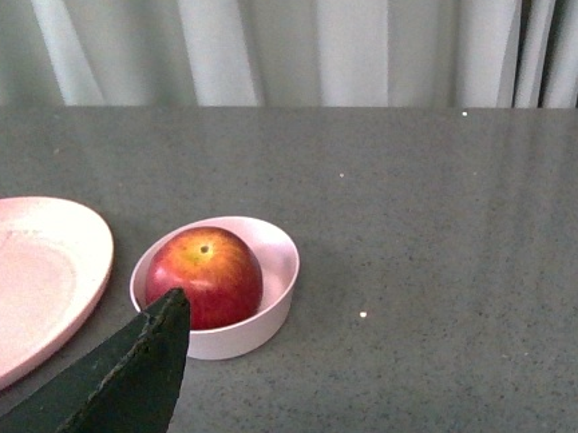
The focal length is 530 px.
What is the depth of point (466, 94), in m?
0.712
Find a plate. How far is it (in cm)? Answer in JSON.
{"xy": [24, 263], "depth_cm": 45.1}
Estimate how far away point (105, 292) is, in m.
0.427
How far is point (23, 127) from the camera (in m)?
0.670
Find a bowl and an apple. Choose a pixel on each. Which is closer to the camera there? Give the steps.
Bowl: at (272, 245), depth ≈ 42.1 cm
Apple: at (206, 261), depth ≈ 35.6 cm
Comparison: 35.6 < 42.1
Closer: apple
